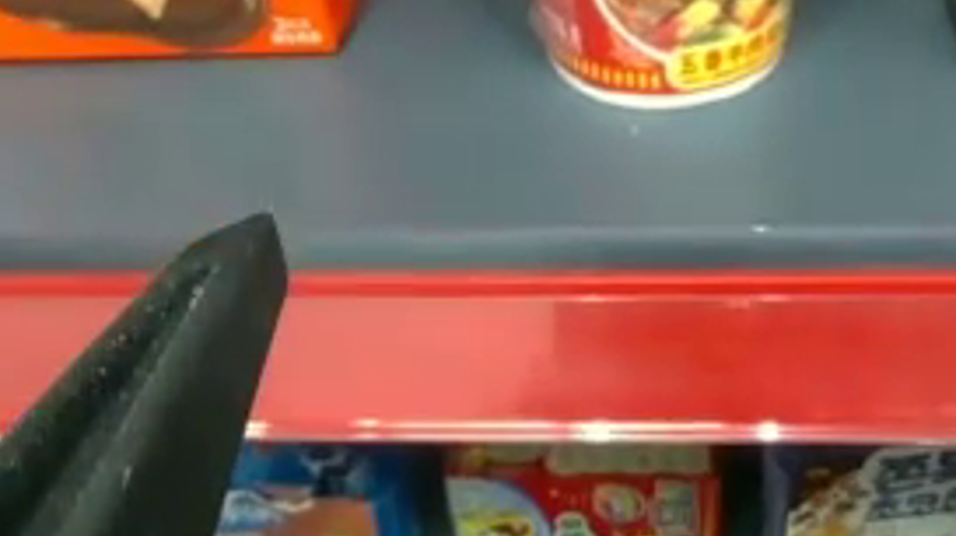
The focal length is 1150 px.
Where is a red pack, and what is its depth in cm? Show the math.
Location: (579, 509)
Endpoints: (453, 511), (719, 511)
Apparent span = 719 - 453 = 266 px
Physical span ≈ 15.6 cm
Depth = focal length × physical span / apparent span = 1150 × 15.6 / 266 = 67.4 cm
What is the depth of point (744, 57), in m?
0.302
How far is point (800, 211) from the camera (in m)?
0.270
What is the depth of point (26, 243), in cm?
27.7
